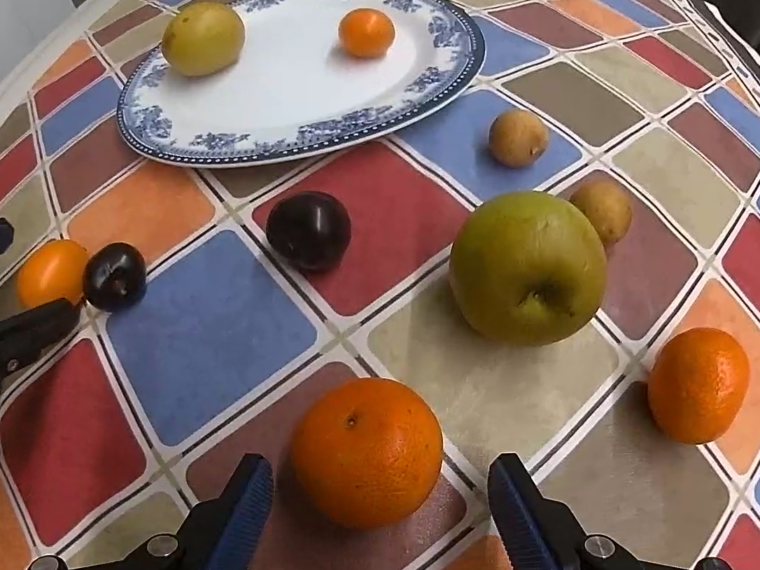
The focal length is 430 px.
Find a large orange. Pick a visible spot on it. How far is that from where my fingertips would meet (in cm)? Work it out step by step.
Where the fingertips would meet: pixel (383, 464), depth ≈ 12.9 cm
Large orange: pixel (367, 452), depth ≈ 10.1 cm
Forward = object depth - fingertip depth = 10.1 - 12.9 = -2.8 cm
Right of the fingertips ≈ -0.4 cm
Down from the fingertips ≈ -1.1 cm
Distance = √(forward² + right² + down²) = √((-2.8)² + (-0.4)² + (-1.1)²) = 3.0 cm
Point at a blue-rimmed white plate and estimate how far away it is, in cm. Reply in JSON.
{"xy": [444, 73], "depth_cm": 18.5}
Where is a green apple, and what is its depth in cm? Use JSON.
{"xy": [528, 267], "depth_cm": 11.0}
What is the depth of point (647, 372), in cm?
13.9
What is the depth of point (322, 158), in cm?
18.0
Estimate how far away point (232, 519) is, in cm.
8.6
